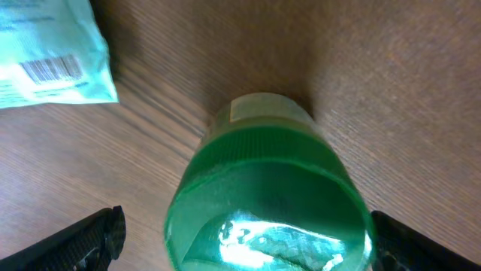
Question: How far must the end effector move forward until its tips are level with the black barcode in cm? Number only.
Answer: 5.1

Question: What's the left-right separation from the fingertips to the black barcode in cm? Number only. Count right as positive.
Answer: -9.0

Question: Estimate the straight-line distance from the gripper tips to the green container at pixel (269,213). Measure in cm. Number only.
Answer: 2.3

